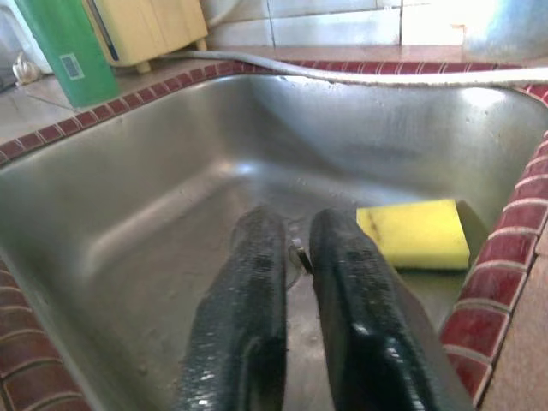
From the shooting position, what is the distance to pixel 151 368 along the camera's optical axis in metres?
0.293

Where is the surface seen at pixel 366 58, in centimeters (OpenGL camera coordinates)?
(9.5, 14.6, -35.3)

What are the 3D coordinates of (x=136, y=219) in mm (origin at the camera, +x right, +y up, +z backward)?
(-173, -24, -431)

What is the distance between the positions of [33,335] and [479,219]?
0.321 meters

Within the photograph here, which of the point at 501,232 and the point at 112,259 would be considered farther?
the point at 112,259

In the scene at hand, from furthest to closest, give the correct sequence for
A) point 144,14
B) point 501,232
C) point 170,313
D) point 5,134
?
point 144,14 > point 5,134 > point 170,313 > point 501,232

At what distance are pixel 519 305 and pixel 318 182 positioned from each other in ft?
1.105

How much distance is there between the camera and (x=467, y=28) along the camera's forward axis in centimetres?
28.3

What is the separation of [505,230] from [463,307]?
0.136 ft

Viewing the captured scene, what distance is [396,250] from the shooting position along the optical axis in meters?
0.310

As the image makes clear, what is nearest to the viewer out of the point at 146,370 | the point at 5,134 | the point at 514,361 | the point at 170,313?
the point at 514,361

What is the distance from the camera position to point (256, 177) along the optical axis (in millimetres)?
487

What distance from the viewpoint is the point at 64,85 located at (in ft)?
1.300

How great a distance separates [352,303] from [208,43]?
0.595m

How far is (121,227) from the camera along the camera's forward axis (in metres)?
0.421

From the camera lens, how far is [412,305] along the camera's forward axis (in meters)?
0.066

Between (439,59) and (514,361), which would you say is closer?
(514,361)

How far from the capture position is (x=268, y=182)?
476 millimetres

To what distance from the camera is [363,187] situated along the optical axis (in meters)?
0.395

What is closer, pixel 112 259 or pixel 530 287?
pixel 530 287

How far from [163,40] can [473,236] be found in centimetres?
45.4

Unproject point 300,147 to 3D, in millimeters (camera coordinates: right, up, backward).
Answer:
(33, 66, -433)

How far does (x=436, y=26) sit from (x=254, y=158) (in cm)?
26.4
